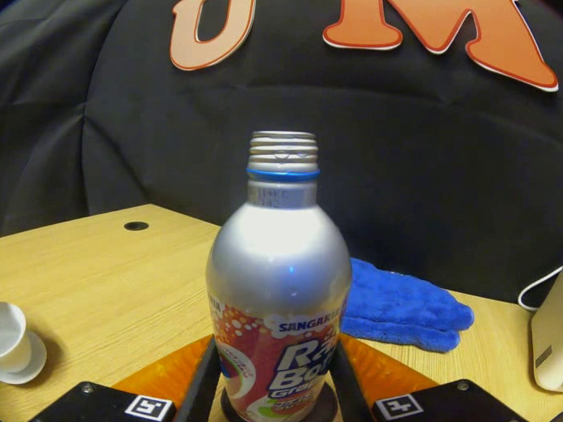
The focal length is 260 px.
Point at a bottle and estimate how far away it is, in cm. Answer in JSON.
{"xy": [279, 270], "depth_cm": 8.1}
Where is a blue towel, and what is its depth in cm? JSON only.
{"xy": [401, 311], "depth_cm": 25.0}
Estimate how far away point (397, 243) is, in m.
0.40
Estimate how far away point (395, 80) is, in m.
0.31
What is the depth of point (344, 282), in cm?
9.1
